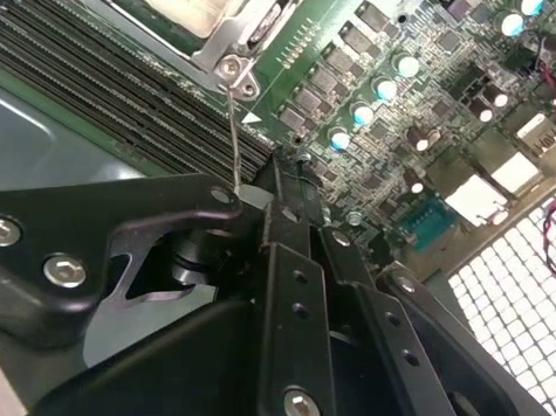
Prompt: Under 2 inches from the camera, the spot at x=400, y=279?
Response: No.

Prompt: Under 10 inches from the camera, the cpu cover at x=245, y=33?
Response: Yes.

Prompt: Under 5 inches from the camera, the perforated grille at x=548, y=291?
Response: No.

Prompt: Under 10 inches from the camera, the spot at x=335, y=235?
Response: Yes.

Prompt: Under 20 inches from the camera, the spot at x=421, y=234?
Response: Yes.

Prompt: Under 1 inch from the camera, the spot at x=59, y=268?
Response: No.

